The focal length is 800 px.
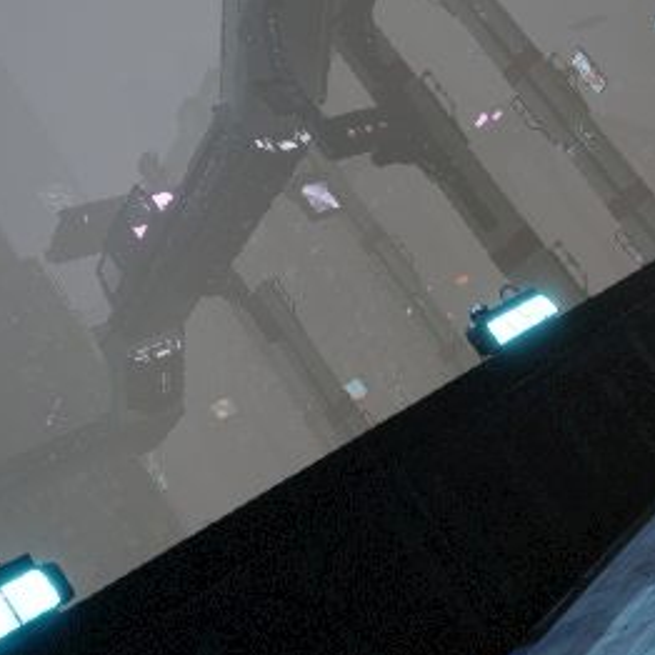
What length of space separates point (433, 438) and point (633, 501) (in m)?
2.25

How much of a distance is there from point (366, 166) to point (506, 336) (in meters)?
74.3

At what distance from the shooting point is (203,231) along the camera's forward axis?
39.0m

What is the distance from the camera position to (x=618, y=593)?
5553 millimetres

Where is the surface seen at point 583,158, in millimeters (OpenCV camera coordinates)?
(13152, -8575, 40841)

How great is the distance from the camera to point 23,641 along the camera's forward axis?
15.0 feet

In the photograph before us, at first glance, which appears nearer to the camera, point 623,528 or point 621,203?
point 623,528

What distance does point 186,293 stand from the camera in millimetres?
42476

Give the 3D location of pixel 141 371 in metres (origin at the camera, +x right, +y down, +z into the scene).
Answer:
(-11.08, 2.68, 48.15)

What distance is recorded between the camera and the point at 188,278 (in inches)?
1631

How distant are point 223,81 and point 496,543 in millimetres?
30563

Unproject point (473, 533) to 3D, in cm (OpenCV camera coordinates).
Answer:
(118, 166, 632)

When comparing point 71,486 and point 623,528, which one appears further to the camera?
point 71,486

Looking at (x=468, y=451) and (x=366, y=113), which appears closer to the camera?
(x=468, y=451)

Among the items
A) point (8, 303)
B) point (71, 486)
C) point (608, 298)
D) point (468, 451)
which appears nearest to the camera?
point (468, 451)

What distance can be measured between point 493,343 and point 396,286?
147 feet

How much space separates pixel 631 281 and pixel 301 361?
35.9 meters

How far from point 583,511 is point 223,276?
3821 cm

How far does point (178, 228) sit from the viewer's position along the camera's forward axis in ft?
128

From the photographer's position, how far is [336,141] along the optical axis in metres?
30.0

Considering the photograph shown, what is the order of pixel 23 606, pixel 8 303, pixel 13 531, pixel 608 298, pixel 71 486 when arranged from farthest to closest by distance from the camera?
pixel 8 303 → pixel 71 486 → pixel 13 531 → pixel 608 298 → pixel 23 606

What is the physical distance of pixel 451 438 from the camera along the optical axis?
22.1 feet

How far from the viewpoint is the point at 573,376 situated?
7.95 meters
